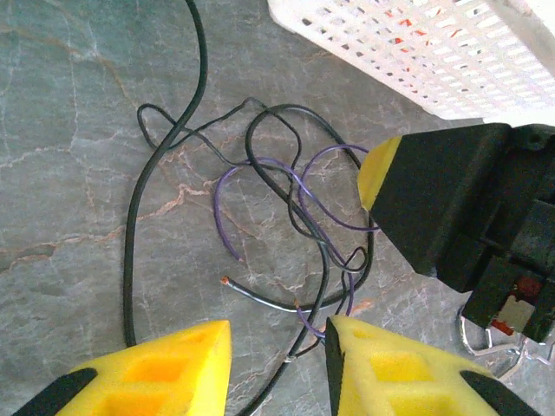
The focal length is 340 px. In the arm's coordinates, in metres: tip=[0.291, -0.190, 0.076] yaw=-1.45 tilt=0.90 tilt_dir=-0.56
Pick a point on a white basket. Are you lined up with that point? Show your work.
White basket: at (449, 54)
Going straight down, the gripper lands at: (185, 316)
Error right in the image ≈ 0.116 m
Error up in the image ≈ 0.134 m
Image right, in the arm's axes = (cos(yaw), sin(yaw)) = (cos(-1.45), sin(-1.45)) = (0.121, -0.993)
Image up, in the arm's axes = (-sin(yaw), cos(yaw)) = (0.993, 0.121)
Move = error right · image right + error up · image up = 0.116 · (0.121, -0.993) + 0.134 · (0.993, 0.121) = (0.147, -0.099) m
Goal = tip + move = (0.291, -0.190) + (0.147, -0.099) = (0.438, -0.289) m
Distance to move = √(0.147² + (-0.099)²) = 0.177 m
Lined up (within 0.02 m)? 0.177 ≥ 0.02, so no
